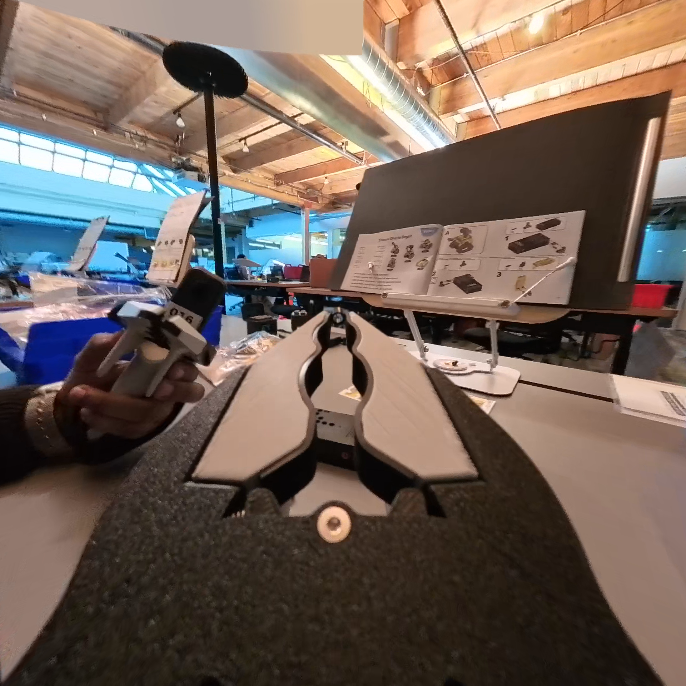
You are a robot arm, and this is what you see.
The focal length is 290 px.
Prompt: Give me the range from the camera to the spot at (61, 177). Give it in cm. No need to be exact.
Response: 491

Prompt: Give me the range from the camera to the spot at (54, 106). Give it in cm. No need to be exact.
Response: 426

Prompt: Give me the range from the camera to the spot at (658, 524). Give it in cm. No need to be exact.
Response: 21

